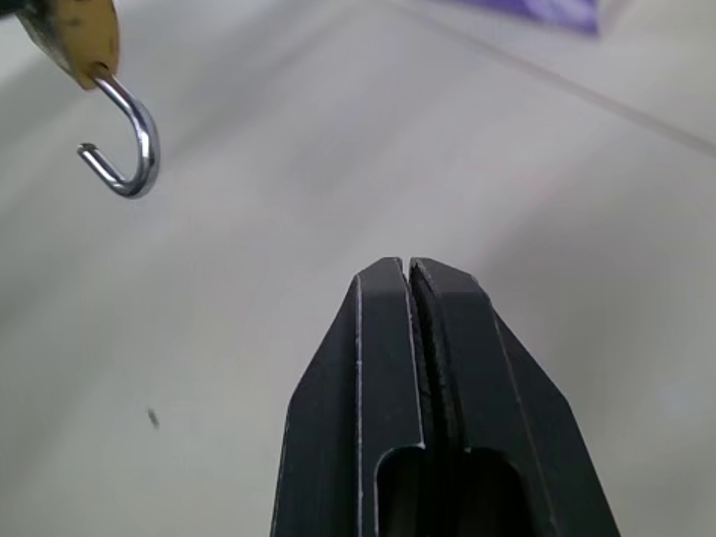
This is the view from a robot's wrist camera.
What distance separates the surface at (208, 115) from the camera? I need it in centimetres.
33.0 cm
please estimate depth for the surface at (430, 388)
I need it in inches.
2.7 in
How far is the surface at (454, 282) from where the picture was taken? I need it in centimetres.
8.2 cm
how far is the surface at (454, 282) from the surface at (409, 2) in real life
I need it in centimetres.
29.6 cm
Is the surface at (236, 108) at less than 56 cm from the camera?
yes
